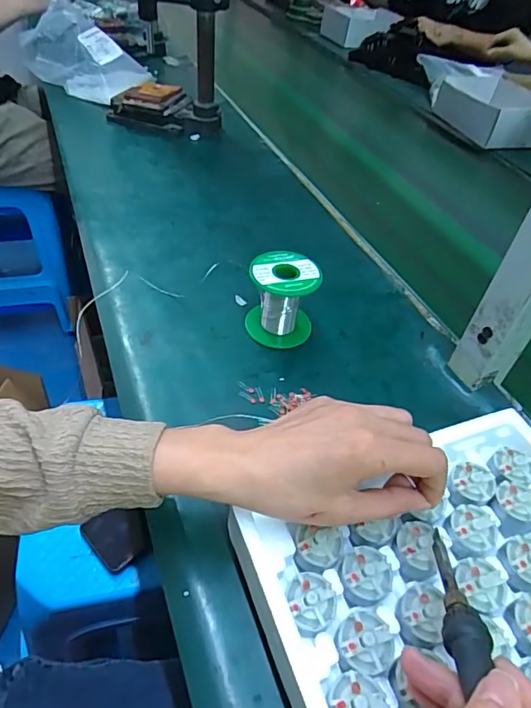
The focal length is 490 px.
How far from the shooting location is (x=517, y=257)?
0.391 meters

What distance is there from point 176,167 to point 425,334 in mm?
471

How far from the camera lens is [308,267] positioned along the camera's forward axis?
47.8 cm

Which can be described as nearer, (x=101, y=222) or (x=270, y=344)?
(x=270, y=344)

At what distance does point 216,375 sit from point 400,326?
212mm

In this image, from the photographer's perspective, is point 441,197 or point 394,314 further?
point 441,197

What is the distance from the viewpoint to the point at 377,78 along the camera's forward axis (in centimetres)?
123.7

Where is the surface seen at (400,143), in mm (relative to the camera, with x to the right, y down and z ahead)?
(298, -465, 1070)

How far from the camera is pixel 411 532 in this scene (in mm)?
333

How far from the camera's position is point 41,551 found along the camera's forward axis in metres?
0.589

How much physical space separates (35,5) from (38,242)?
589 millimetres

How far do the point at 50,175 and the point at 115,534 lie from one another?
86.3 cm

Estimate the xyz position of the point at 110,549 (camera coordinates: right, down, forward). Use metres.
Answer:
(-0.182, 0.229, 0.582)

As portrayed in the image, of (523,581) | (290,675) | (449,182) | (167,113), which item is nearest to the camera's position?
(290,675)

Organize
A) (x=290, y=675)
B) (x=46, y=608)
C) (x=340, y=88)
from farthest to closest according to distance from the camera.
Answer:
(x=340, y=88), (x=46, y=608), (x=290, y=675)

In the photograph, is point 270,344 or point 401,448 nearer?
point 401,448

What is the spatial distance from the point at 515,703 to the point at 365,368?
1.049ft

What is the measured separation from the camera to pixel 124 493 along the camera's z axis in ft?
0.984

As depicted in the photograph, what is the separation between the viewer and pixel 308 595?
29.6 cm

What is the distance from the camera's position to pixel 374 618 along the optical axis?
0.964 ft

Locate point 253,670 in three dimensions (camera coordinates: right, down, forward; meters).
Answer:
(-0.007, 0.193, 0.307)

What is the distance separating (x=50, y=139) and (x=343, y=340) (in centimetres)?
90.6

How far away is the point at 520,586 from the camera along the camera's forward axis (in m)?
0.325
